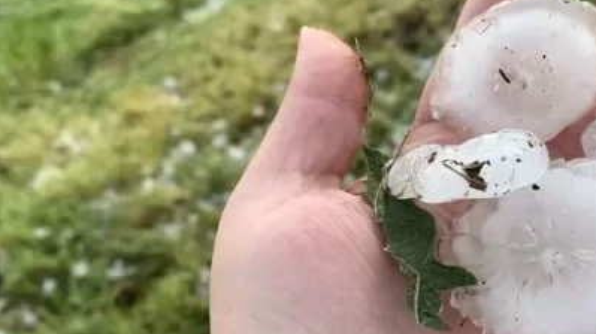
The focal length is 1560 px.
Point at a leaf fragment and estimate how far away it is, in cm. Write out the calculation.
Position in the image: (413, 245)
Edges: (365, 146), (447, 328)
Size in pixels = √((447 - 365)² + (328 - 146)²) = 200 px
Real size ≈ 4.8 cm
Depth = focal length × real size / size in pixels = 1560 × 4.8 / 200 = 37.4 cm
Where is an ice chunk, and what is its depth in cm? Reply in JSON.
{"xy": [559, 267], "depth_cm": 37.9}
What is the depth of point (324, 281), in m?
0.372
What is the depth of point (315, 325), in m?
0.371
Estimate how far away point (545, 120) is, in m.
0.406
